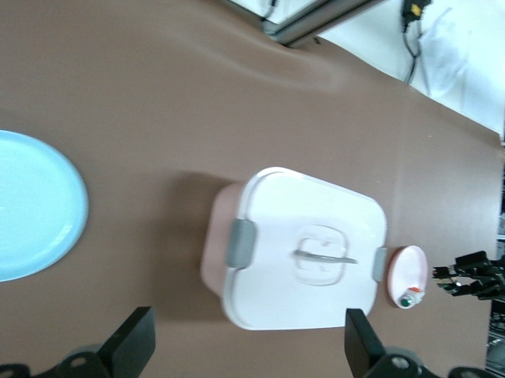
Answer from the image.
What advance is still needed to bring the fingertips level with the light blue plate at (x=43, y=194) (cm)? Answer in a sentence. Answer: I'd say 27 cm.
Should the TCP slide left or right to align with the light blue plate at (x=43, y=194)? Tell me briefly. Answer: Left!
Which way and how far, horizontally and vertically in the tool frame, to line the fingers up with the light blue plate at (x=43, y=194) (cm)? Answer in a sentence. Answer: It's 29 cm to the left and 5 cm up.
